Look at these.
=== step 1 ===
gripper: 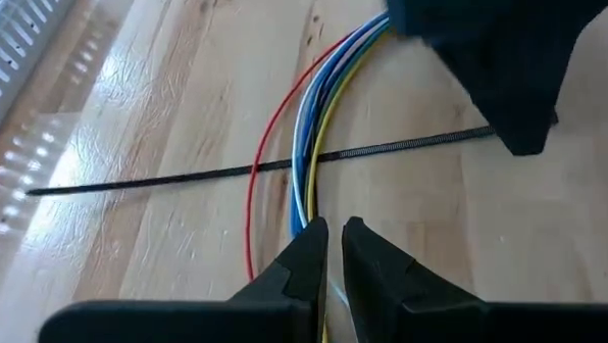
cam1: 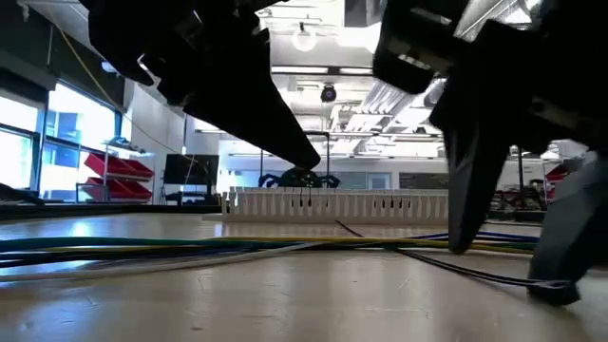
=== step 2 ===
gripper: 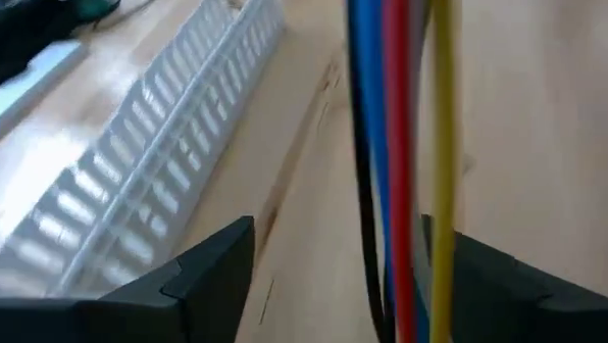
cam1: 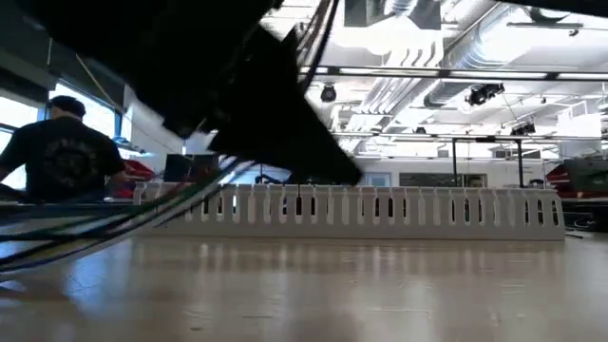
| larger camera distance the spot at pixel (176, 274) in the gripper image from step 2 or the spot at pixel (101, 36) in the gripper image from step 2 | spot at pixel (101, 36) in the gripper image from step 2 |
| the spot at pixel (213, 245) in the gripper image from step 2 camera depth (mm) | 82 |
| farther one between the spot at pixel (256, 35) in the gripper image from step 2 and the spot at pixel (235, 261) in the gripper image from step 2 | spot at pixel (256, 35) in the gripper image from step 2 |
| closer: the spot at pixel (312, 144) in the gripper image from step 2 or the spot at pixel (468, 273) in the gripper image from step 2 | spot at pixel (468, 273) in the gripper image from step 2 |
